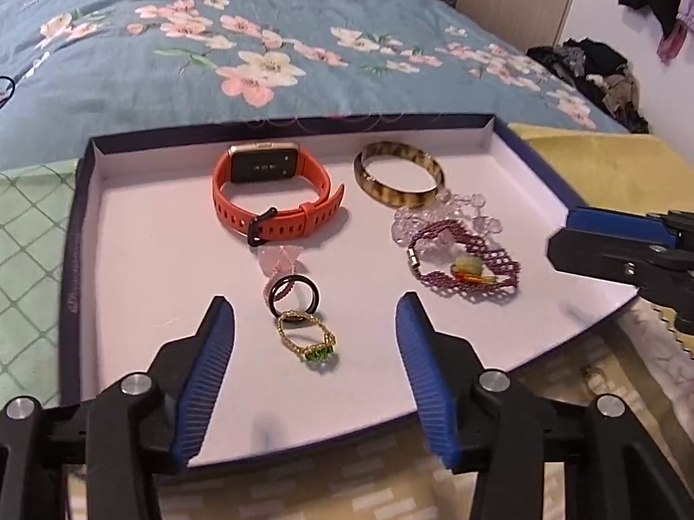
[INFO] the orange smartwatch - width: 0.067 m
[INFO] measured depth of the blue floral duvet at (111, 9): 0.619 m
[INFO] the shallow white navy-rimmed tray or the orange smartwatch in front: the shallow white navy-rimmed tray
